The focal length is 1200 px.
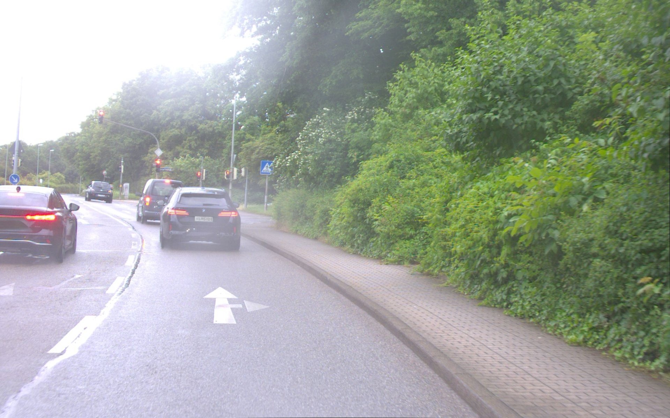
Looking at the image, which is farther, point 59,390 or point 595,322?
point 595,322

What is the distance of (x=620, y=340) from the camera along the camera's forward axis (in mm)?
10843

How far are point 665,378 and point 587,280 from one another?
9.56 ft

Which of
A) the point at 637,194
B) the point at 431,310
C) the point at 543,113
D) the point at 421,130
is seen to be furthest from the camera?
the point at 421,130

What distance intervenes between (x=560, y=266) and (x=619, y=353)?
2.75m

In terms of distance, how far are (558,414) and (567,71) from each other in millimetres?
8329

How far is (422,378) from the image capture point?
9.74 meters

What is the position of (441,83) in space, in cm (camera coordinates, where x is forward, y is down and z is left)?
(2922, -294, -267)

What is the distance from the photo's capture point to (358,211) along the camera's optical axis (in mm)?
27913

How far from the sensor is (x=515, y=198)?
47.4 ft

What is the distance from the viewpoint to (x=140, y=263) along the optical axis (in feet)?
73.8

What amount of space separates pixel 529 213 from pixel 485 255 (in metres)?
2.92

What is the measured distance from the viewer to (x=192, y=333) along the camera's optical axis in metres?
12.2

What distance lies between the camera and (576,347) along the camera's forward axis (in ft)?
36.1

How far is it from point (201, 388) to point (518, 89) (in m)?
8.19

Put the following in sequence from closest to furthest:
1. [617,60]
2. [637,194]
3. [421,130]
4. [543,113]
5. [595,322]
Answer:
[637,194], [595,322], [543,113], [617,60], [421,130]

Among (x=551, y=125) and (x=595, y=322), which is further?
(x=551, y=125)

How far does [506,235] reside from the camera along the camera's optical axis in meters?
14.9

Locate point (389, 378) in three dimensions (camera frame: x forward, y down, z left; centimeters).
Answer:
(965, 139, -46)

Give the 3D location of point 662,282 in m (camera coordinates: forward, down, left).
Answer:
(9.84, 0.64, -2.71)

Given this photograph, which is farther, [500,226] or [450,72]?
[450,72]

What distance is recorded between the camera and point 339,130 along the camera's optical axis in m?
38.5

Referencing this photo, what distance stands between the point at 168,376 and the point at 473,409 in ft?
8.72
